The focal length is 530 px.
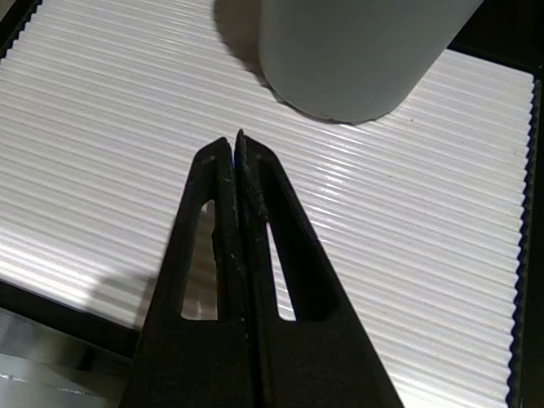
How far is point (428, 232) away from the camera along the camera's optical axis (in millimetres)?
182

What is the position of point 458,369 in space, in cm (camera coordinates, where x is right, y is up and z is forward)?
(5.2, -4.7, 16.3)

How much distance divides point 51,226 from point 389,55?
0.382 feet

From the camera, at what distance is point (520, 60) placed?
0.222 metres

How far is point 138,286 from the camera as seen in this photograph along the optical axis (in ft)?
0.518

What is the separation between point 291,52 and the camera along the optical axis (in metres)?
0.173

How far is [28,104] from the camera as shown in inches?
7.13

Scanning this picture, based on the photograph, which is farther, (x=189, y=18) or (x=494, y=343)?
(x=189, y=18)

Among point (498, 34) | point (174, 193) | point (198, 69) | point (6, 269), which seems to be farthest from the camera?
point (498, 34)

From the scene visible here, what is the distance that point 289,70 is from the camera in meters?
0.181

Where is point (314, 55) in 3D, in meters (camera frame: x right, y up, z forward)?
(0.013, 0.047, 0.168)

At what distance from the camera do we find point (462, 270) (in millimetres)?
178

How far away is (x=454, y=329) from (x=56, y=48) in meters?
0.170

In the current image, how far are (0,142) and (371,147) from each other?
130 millimetres

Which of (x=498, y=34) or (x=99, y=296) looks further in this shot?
(x=498, y=34)

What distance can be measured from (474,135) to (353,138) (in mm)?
44

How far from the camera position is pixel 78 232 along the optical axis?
0.532 feet

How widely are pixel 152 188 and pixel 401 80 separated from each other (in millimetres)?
88

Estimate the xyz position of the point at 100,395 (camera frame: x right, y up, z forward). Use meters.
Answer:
(-0.059, -0.066, 0.177)

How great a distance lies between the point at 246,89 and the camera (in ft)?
0.646

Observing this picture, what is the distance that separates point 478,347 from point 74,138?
5.68 inches

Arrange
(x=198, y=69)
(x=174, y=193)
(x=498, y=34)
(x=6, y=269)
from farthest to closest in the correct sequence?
(x=498, y=34), (x=198, y=69), (x=174, y=193), (x=6, y=269)

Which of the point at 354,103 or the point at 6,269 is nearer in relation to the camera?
the point at 6,269
